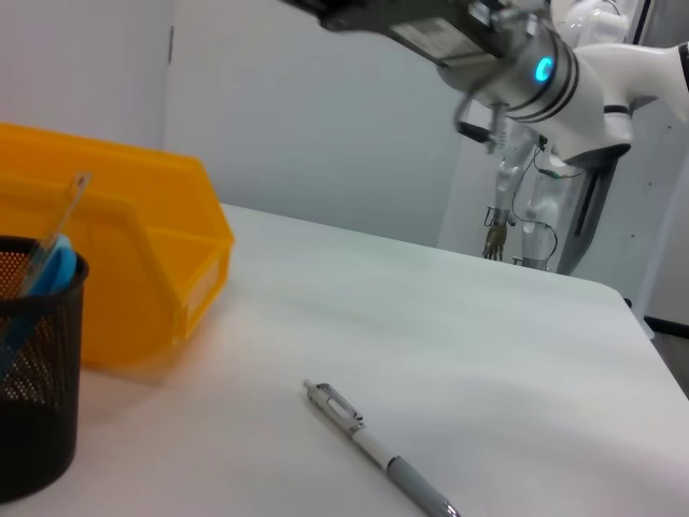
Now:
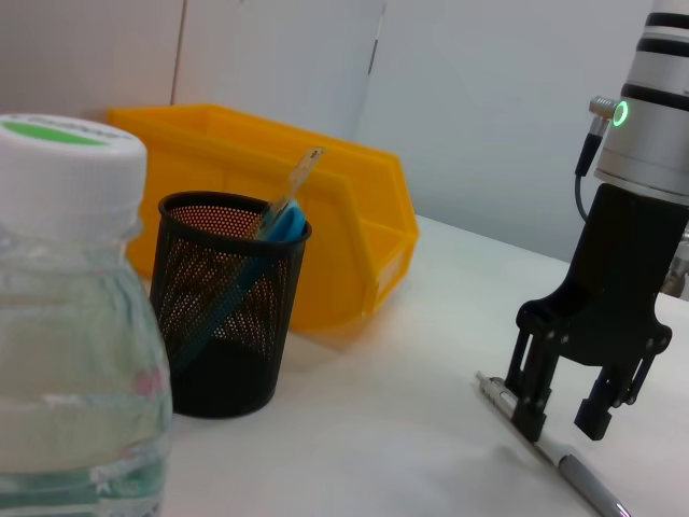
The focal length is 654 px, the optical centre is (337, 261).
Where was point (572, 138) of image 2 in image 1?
[380, 115]
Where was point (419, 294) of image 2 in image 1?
[243, 299]
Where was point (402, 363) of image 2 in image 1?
[225, 384]
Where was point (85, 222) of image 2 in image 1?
out of view
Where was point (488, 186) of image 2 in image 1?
[308, 170]
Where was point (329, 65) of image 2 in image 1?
[119, 57]
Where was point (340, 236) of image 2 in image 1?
[136, 262]
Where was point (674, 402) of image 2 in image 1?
[493, 370]
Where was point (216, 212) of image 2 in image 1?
out of view
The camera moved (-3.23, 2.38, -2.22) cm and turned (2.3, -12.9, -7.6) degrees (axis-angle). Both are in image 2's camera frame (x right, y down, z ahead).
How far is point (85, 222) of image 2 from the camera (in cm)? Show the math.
Same point in image 1: out of view, so can't triangulate
Depth by eye ≈ 12.7 cm
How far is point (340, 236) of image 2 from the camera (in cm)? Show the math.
Same point in image 1: (136, 262)
Lens distortion: small
With the camera's turn undone = (136, 262) rotated by (-2.3, 12.9, 7.6) degrees = (289, 272)
Shift in x = 289 − 340 = -51 px
Pixels from centre = 289 − 337 = -48 px
Depth = (focal length × move right − pixels from centre × move ahead) / shift = (654 × (-3.23) − (-48) × (-2.22)) / (-51) = (-2112.42 − 106.56) / (-51) = -2218.98 / (-51) = 43.5 cm
